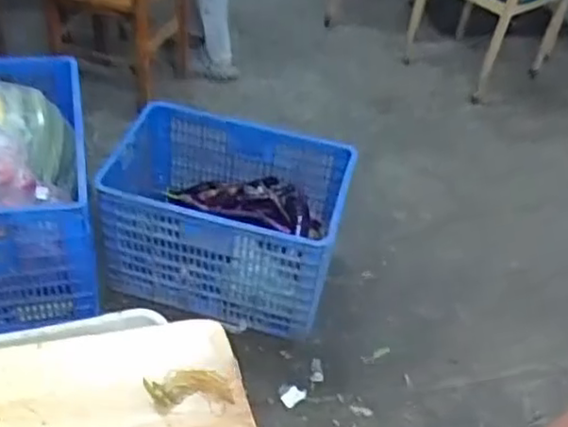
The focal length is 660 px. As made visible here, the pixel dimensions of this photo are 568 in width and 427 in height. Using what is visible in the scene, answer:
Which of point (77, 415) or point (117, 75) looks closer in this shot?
point (77, 415)

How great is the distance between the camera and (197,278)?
1.69 metres

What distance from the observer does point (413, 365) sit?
175.2cm

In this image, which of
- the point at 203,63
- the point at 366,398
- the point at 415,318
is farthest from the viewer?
the point at 203,63

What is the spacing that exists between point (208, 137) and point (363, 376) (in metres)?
0.80

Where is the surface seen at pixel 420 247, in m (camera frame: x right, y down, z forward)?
(0.413, 0.108, 2.043)

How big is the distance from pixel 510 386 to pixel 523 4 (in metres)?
1.47

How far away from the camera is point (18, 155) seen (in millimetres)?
1500

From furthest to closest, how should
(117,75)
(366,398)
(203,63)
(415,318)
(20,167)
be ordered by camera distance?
(203,63)
(117,75)
(415,318)
(366,398)
(20,167)

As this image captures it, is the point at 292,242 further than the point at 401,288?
No

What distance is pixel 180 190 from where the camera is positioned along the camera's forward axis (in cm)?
194.7

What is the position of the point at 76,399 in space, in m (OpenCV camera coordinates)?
(-0.226, 0.202, 0.695)

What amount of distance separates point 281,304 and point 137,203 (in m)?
0.44

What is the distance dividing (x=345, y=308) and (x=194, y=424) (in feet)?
3.87

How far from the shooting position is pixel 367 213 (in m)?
2.06

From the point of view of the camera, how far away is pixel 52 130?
1808 mm

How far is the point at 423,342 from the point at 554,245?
579mm

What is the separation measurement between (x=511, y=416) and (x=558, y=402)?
0.403ft

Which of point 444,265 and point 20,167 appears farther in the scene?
point 444,265

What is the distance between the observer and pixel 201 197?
1.97 meters

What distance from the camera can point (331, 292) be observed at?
184.2 centimetres

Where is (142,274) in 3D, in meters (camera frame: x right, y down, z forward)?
(-0.375, 0.162, 1.736)

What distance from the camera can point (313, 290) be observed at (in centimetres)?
162.1
